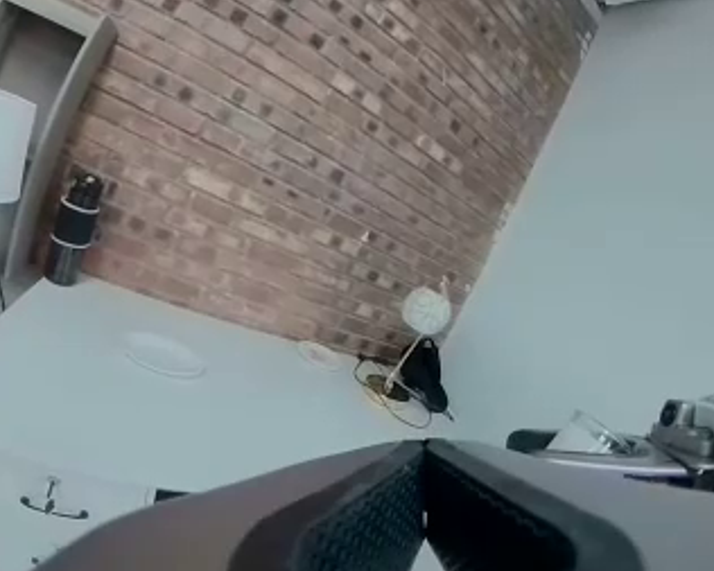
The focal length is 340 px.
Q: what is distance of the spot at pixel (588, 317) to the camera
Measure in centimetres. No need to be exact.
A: 92 cm
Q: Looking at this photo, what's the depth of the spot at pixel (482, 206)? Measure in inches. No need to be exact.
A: 48 in
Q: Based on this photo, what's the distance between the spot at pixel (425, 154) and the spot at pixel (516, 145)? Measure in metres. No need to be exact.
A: 0.43 m
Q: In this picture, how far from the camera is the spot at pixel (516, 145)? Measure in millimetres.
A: 1184 mm
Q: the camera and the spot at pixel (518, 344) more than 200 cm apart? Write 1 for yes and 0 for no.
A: 0
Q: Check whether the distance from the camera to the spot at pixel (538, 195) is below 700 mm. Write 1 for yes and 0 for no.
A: 0
